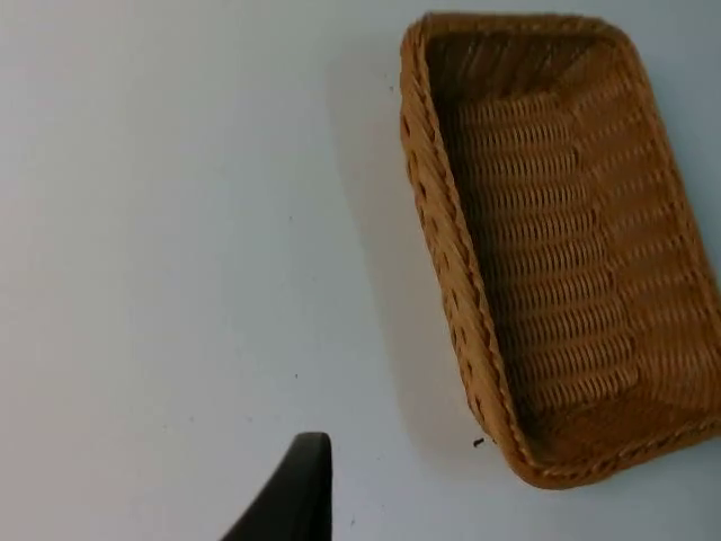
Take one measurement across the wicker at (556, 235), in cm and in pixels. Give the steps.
Actual size: about 17.5 cm
Edge pixels: (435, 268), (686, 201)
Size in the image = sqrt((686 - 435)^2 + (268 - 201)^2) = 260 px
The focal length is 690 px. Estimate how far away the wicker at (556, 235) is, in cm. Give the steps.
Depth = focal length * actual size / size in the image = 690 * 17.5 / 260 = 46.4 cm
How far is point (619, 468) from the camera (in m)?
0.40
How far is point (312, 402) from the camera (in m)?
0.40
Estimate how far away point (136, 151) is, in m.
0.40
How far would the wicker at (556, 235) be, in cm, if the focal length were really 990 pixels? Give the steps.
Depth = focal length * actual size / size in the image = 990 * 17.5 / 260 = 66.6 cm
